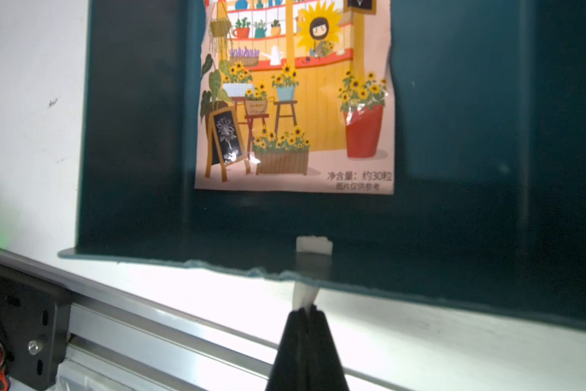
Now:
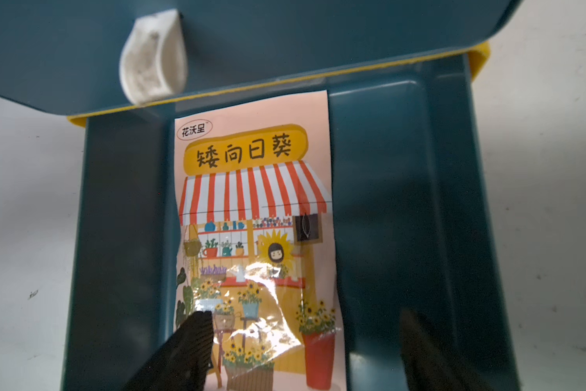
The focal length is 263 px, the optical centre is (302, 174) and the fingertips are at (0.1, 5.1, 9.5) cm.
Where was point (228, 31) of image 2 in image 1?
out of view
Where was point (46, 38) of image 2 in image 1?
out of view
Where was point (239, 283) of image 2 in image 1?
[274, 66]
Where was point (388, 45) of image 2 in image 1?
out of view
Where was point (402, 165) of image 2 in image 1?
out of view
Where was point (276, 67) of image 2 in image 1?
out of view
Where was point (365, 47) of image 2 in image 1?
out of view
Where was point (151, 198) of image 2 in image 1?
out of view
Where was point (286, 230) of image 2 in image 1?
out of view
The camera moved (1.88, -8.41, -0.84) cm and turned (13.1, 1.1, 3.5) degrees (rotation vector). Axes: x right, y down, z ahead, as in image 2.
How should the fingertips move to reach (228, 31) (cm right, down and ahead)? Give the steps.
Same point in image 1: out of view, so can't triangulate
Estimated depth: about 7.6 cm
Right of the camera: about -2.1 cm
Down from the camera: about -3.9 cm
From the fingertips = (right, down, depth) - fingertips = (-2.1, -3.9, 7.6) - (0.1, 5.1, 9.5) = (-2.2, -9.0, -1.9) cm
Would the fingertips close on that exact spot? no
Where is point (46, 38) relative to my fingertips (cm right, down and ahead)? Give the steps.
Same point in image 1: out of view, so can't triangulate
Estimated depth: about 7.6 cm
Right of the camera: about -7.4 cm
Down from the camera: about -3.7 cm
From the fingertips = (right, down, depth) - fingertips = (-7.4, -3.7, 7.6) - (0.1, 5.1, 9.5) = (-7.5, -8.8, -1.9) cm
Would the fingertips close on that exact spot? no
